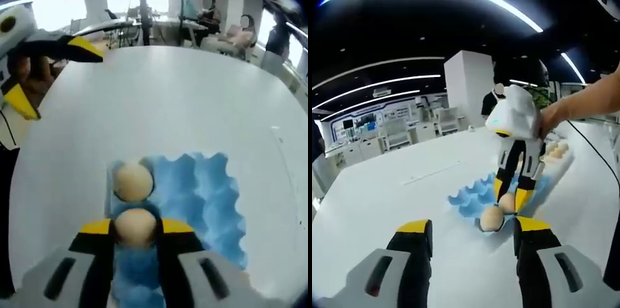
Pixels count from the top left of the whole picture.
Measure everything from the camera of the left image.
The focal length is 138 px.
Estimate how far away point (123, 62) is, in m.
0.35
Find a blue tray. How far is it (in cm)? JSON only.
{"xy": [213, 196], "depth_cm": 13.2}
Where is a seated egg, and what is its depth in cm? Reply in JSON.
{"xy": [133, 181], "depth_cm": 12.4}
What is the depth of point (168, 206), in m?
0.13
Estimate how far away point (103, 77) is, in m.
0.31
